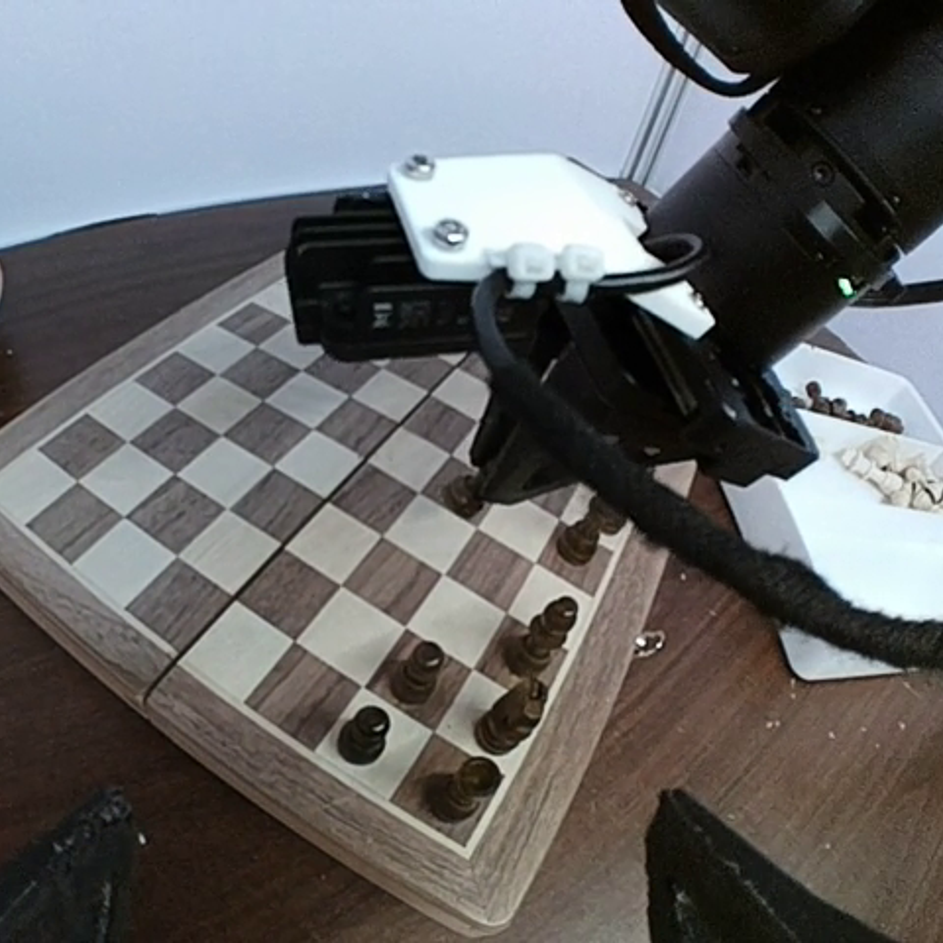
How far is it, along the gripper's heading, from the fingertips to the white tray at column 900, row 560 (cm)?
25.2 cm
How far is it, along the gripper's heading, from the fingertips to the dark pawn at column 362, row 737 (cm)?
8.7 cm
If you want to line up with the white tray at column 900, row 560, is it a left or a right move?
right
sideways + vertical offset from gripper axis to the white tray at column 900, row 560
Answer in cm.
right 35.3 cm, down 10.8 cm
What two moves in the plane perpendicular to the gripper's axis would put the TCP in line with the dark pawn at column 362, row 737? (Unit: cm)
left 1.0 cm, down 6.7 cm
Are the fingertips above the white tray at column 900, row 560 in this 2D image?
no
